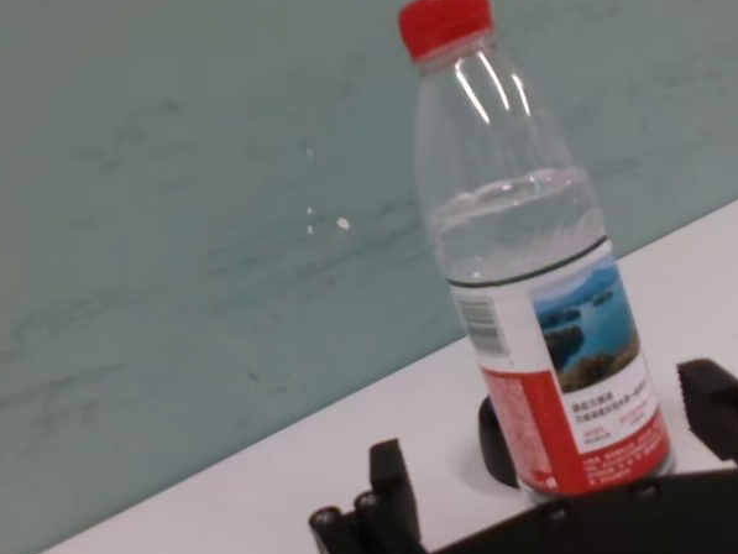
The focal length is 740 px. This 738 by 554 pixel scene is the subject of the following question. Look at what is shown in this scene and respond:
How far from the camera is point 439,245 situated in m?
0.282

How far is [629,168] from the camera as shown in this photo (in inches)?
26.09

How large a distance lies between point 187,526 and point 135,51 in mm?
304

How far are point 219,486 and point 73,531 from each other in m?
0.103

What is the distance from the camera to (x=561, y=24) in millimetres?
622

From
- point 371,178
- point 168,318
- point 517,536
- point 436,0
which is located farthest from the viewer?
point 371,178

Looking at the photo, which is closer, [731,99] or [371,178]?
[371,178]

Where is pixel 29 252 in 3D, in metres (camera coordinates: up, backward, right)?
(0.015, -0.475, -0.214)

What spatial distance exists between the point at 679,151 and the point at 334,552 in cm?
62.4

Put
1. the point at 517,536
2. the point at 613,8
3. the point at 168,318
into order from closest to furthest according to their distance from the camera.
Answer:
the point at 517,536 → the point at 168,318 → the point at 613,8

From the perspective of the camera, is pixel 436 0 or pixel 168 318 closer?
pixel 436 0

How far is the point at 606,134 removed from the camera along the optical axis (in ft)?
2.131

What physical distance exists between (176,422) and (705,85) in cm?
55.0

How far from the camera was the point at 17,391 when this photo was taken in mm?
479

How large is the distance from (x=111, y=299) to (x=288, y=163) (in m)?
0.154

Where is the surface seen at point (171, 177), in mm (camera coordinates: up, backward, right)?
(67, -506, -134)

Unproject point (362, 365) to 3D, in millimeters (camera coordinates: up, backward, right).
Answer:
(-69, -573, -5)

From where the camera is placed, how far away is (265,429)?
0.546m

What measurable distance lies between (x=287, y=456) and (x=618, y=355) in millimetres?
291

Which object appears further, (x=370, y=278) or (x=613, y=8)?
(x=613, y=8)

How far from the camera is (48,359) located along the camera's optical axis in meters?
0.484

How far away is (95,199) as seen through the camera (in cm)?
48.8

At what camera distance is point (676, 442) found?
1.192 ft
